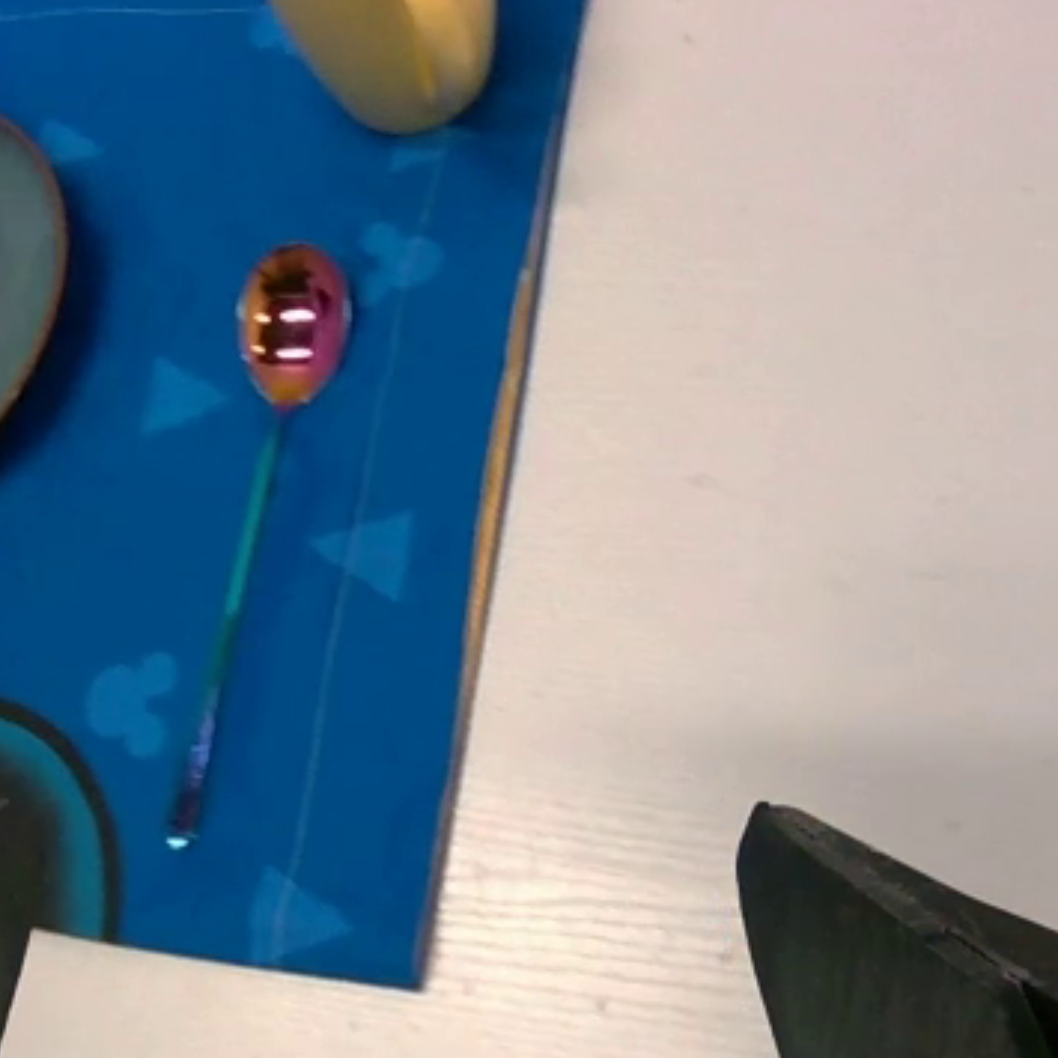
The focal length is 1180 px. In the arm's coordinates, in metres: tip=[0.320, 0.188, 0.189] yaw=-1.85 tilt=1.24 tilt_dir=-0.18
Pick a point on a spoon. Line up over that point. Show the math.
Spoon: pixel (293, 308)
Spot straight below the gripper: (587, 978)
Error right in the image ≈ -0.081 m
Error up in the image ≈ 0.219 m
Image right, in the arm's axes = (cos(yaw), sin(yaw)) = (cos(-1.85), sin(-1.85)) = (-0.276, -0.961)
Image up, in the arm's axes = (-sin(yaw), cos(yaw)) = (0.961, -0.276)
Move = error right * image right + error up * image up = -0.081 * (-0.276, -0.961) + 0.219 * (0.961, -0.276) = (0.233, 0.017) m
Target = tip + move = (0.320, 0.188) + (0.233, 0.017) = (0.553, 0.205) m
Length of the move = sqrt(0.233^2 + 0.017^2) = 0.234 m
Lined up already (within 0.02 m)? 0.234 >= 0.02, so no
